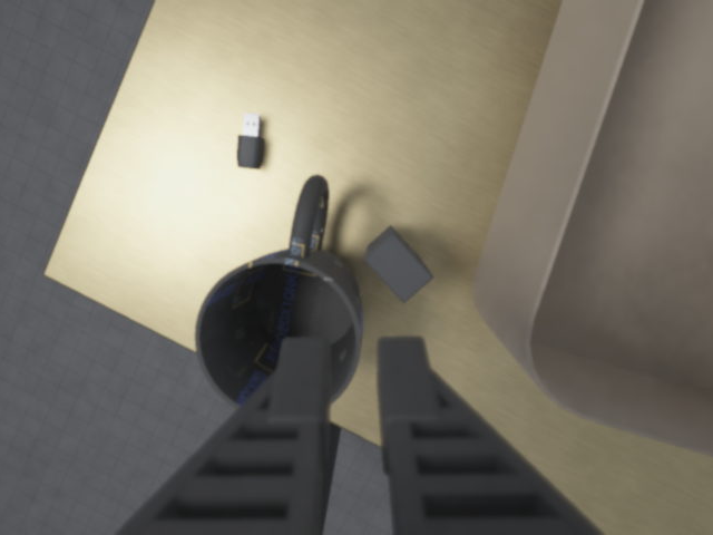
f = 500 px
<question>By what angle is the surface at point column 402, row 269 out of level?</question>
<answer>roughly 0°</answer>
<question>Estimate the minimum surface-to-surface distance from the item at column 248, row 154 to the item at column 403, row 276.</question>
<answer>roughly 7.5 cm</answer>
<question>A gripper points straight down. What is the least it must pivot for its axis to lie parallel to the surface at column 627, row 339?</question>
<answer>roughly 90°</answer>
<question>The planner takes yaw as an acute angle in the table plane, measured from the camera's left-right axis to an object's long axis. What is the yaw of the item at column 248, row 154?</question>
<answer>roughly 83°</answer>
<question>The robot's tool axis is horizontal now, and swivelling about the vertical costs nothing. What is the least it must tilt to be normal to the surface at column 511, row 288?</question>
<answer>roughly 0°</answer>
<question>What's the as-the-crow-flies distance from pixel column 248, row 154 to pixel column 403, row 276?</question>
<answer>roughly 11.7 cm</answer>
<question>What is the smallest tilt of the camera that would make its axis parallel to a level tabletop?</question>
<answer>roughly 82°</answer>
